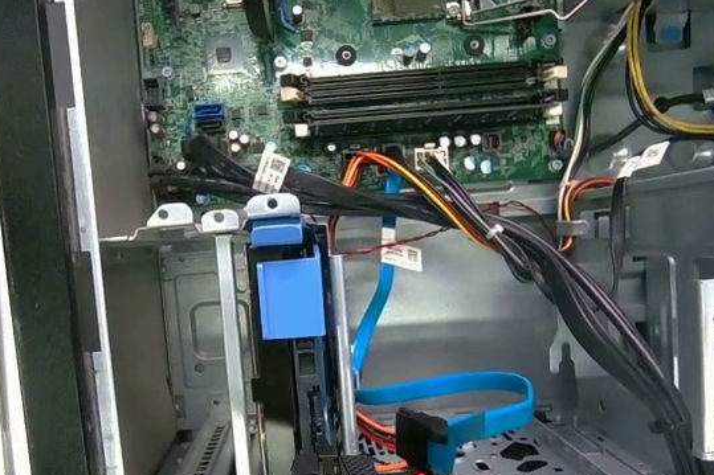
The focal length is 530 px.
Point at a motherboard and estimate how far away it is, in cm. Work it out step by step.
Position in the image: (318, 58)
Opposite edges: (142, 68), (563, 68)
Size in pixels = 563 - 142 = 421 px
Physical size: about 24.2 cm
Depth = focal length * physical size / size in pixels = 530 * 24.2 / 421 = 30.5 cm
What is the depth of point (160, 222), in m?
0.174
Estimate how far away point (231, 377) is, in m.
0.182
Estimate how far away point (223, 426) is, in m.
0.319
